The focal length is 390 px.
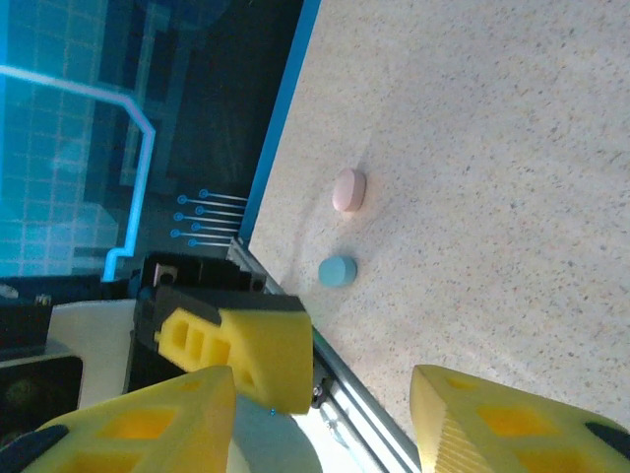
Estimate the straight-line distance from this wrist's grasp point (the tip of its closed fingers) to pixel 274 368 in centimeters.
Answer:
2.9

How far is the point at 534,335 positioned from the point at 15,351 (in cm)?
36.4

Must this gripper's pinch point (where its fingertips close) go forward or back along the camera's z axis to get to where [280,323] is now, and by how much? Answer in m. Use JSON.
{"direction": "forward", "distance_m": 0.033}

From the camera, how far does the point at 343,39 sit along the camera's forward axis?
1.916ft

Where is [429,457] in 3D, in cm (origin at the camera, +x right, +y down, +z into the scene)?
(2.3, 4.5, 7.9)

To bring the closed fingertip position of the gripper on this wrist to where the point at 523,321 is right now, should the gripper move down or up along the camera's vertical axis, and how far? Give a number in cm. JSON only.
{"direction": "down", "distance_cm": 3.9}

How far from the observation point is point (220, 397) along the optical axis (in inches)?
3.18

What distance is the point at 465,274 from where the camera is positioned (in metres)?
0.40

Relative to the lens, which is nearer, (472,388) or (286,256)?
(472,388)

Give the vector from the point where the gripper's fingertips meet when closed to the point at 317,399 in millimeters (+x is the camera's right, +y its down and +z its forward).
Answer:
(0, 195, 461)

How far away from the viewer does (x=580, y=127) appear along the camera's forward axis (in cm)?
32.0

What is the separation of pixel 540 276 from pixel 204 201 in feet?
2.04

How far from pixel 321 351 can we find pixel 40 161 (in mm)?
531

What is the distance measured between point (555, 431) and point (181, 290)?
121mm

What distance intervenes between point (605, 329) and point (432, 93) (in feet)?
0.97

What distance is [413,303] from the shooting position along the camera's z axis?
17.54 inches

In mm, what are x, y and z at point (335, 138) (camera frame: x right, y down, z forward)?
(28, -154, 583)

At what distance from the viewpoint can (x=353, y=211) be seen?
21.03 inches

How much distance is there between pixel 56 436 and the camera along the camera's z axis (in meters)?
0.06

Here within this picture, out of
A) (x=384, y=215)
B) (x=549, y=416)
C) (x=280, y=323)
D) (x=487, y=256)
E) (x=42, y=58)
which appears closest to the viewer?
(x=549, y=416)

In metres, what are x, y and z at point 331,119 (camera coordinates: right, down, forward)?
(0.023, -0.186, 0.595)

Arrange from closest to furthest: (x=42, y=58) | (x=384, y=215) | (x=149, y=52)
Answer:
(x=384, y=215)
(x=42, y=58)
(x=149, y=52)

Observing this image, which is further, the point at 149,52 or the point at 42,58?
the point at 149,52

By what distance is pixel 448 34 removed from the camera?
0.43 metres

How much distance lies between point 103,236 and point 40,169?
15.2cm

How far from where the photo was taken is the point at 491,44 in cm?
38.8

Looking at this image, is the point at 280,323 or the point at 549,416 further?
the point at 280,323
